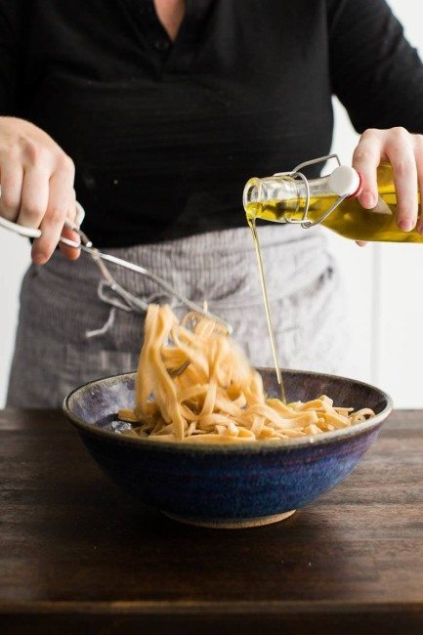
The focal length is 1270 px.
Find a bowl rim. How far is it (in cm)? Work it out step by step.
Location: (232, 446)
Endpoints: (74, 423), (391, 411)
Size in pixels = sqrt((391 - 74)^2 + (423 - 411)^2) = 317 px
True size ≈ 27.0 cm
Depth = focal length * true size / size in pixels = 1270 * 27.0 / 317 = 108.2 cm
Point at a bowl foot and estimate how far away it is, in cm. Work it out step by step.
Location: (231, 521)
Endpoints: (162, 513), (294, 512)
Size in pixels = sqrt((294 - 162)^2 + (513 - 512)^2) = 132 px
True size ≈ 12.0 cm
Depth = focal length * true size / size in pixels = 1270 * 12.0 / 132 = 115.5 cm
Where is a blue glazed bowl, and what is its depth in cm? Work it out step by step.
Location: (231, 466)
Endpoints: (93, 454), (374, 440)
Size in pixels = sqrt((374 - 93)^2 + (454 - 440)^2) = 281 px
True size ≈ 24.5 cm
Depth = focal length * true size / size in pixels = 1270 * 24.5 / 281 = 110.7 cm
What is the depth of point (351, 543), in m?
1.130
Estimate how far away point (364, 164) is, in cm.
135.3
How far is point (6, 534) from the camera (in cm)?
114.8
